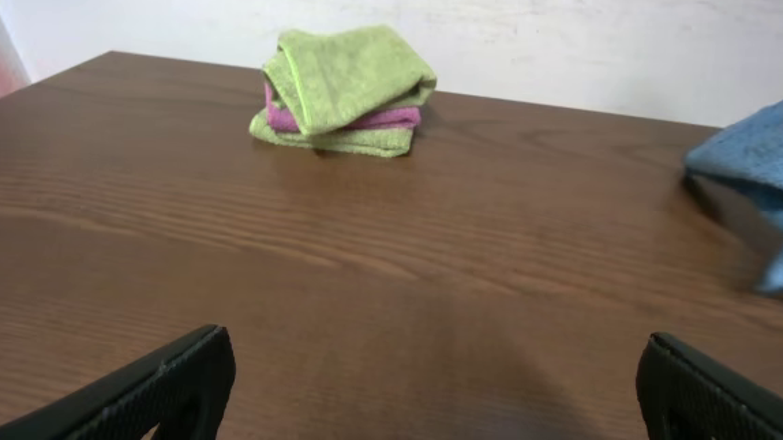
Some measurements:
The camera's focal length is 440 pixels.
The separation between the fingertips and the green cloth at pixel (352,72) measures 39.5 centimeters.
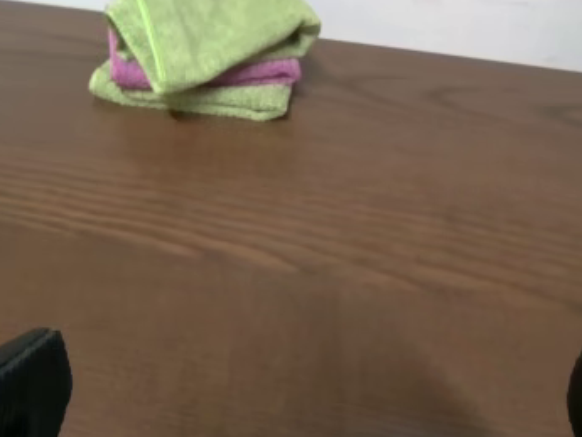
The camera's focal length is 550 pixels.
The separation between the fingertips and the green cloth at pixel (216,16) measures 39.5 centimeters.
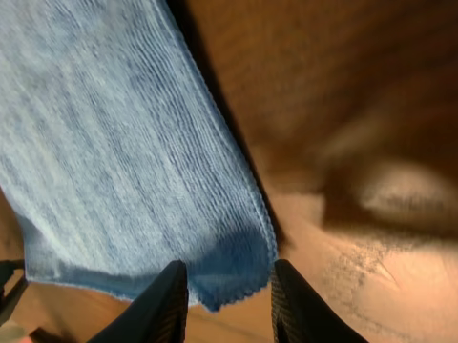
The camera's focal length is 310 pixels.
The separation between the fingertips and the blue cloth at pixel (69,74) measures 12.5 centimeters.
